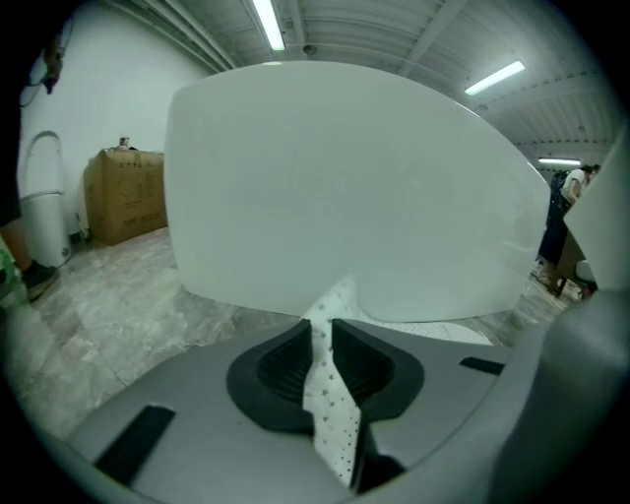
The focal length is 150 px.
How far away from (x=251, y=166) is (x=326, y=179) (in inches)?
6.01

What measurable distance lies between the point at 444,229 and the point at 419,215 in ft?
0.258

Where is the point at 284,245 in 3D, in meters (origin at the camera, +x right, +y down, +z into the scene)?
(-0.074, -0.006, 0.329)

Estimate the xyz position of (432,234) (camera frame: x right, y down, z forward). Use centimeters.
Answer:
(25.3, -3.0, 27.8)

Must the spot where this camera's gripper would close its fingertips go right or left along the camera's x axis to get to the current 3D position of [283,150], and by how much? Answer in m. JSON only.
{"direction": "left", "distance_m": 0.072}

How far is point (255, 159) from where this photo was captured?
25.4 centimetres

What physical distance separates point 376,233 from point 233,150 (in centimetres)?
34.6

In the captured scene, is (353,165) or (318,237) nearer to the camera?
(353,165)

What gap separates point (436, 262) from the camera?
0.999ft

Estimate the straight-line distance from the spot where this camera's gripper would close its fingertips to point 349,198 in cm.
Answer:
22.2

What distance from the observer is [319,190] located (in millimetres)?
267

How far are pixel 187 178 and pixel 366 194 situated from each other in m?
0.439

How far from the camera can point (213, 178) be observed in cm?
28.4

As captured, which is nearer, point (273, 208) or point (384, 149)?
point (384, 149)

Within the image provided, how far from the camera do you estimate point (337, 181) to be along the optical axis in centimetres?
25.7

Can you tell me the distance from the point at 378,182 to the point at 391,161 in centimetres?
4.6

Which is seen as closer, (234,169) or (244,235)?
(234,169)

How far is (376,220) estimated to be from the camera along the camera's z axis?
279 millimetres

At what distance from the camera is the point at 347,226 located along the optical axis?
0.291m

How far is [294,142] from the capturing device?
23.3 cm

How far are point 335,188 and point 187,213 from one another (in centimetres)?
40.4

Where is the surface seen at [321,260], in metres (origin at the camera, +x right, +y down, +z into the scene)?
(0.008, 0.027, 0.333)

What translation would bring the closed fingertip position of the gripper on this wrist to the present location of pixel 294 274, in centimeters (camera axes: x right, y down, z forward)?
(-6.5, 1.1, 25.3)

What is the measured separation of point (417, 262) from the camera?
311 millimetres
